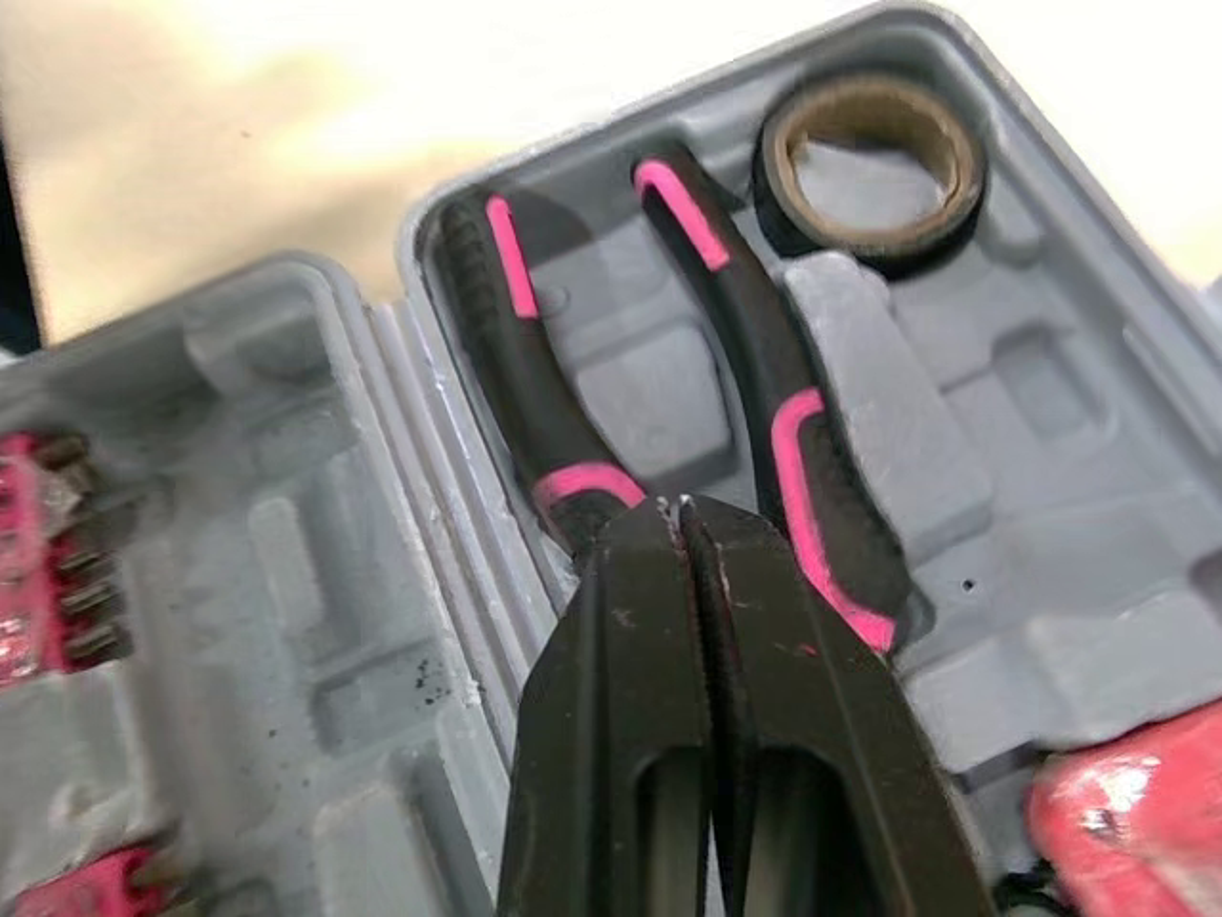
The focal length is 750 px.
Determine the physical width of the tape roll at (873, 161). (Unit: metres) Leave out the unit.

0.04

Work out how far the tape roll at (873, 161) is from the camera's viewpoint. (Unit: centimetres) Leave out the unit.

14

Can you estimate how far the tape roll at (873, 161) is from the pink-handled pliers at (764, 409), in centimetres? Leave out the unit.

6

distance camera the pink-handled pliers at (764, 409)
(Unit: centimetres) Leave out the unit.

12

